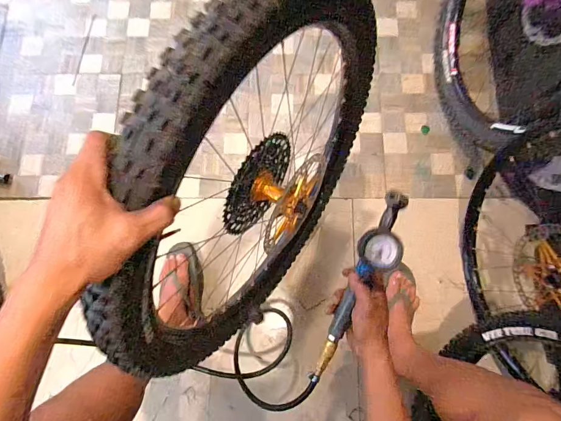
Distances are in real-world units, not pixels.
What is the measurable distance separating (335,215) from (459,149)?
41.7 centimetres

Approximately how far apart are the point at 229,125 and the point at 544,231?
83.7 cm

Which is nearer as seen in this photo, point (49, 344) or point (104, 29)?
point (49, 344)

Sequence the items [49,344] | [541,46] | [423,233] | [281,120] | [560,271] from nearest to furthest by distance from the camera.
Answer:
[49,344], [560,271], [541,46], [423,233], [281,120]

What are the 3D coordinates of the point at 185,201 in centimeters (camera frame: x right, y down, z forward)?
(-26.7, -2.7, 100.1)

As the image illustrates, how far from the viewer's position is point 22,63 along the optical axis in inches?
44.77

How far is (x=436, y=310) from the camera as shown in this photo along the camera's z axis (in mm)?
925

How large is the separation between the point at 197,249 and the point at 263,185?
0.390m

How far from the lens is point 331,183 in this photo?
0.910 m

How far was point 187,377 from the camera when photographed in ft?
3.023

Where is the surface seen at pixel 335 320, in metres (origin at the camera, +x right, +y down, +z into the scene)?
(0.090, 0.179, 0.562)

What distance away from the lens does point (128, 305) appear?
371 millimetres

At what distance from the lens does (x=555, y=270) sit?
0.618 metres

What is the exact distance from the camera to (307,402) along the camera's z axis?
89.0 centimetres

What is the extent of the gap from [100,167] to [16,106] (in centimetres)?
106.8

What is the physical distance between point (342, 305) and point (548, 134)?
1.931 ft

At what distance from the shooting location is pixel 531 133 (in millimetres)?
759

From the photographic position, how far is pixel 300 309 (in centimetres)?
93.9

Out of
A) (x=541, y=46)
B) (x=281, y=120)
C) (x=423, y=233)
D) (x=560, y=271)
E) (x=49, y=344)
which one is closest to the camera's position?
(x=49, y=344)

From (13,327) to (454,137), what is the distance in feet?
3.520

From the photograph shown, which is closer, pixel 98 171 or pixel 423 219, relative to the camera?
pixel 98 171

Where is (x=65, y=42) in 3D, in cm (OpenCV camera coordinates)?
(-69.0, -54.0, 115.1)
